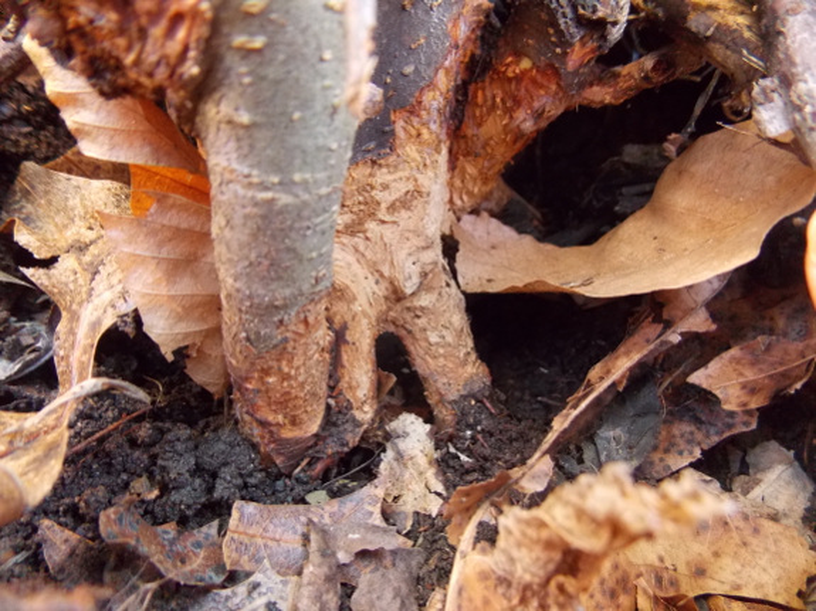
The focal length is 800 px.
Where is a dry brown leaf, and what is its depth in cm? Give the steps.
Position in the image: (166, 214)
Opposite edges: (30, 41), (223, 387)
Size in the image = √((223 - 30)² + (387 - 41)²) = 396 px
Physical size ≈ 8.5 cm
Distance = focal length · physical size / size in the image = 800 · 8.5 / 396 = 17.2 cm
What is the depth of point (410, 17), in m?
0.175
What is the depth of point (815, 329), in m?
0.193
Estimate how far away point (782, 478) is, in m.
0.189
